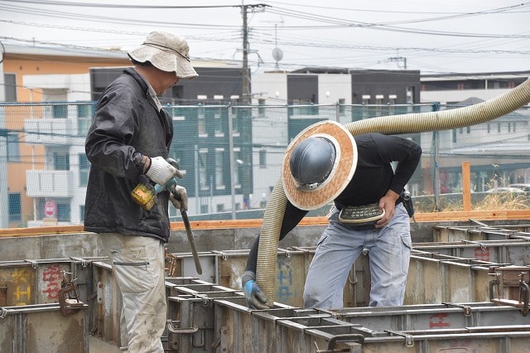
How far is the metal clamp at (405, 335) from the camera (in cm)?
1082.3
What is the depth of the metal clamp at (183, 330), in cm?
1389.3
